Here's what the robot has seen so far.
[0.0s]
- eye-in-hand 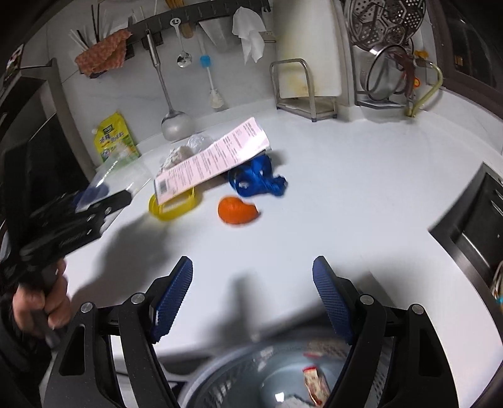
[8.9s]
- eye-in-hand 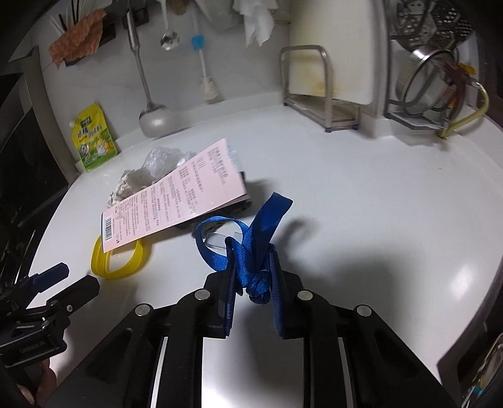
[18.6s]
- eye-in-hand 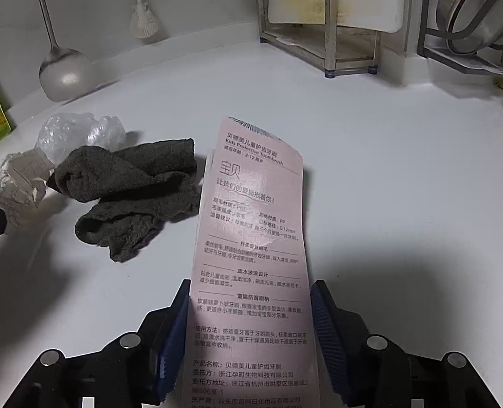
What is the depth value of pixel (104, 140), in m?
Around 0.203m
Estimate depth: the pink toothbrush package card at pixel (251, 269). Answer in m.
Around 0.120m
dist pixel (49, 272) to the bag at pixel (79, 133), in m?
Around 0.112m
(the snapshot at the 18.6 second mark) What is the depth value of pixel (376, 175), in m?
Around 0.180m
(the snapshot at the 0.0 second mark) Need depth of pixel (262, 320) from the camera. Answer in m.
Around 0.132m
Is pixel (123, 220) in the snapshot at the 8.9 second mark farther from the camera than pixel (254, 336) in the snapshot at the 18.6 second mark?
Yes
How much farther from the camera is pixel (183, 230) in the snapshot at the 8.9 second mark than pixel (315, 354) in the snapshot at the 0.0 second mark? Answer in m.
0.093m
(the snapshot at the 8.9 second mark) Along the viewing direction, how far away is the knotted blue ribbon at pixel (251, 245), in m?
Around 0.110m
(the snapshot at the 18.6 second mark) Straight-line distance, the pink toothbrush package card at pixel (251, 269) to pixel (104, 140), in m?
Around 0.167m
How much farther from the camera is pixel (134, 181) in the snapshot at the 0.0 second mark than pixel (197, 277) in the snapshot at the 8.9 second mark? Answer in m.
0.027m
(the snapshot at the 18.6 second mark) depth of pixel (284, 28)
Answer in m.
Around 0.407m
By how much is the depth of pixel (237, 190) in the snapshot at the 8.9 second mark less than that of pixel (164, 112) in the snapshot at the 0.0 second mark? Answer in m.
0.335m
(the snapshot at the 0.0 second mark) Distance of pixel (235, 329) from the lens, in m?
Around 0.129m
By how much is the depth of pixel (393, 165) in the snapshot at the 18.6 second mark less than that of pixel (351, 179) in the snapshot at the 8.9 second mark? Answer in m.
0.035m
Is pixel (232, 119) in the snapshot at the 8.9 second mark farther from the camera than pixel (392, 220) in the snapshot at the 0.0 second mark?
Yes
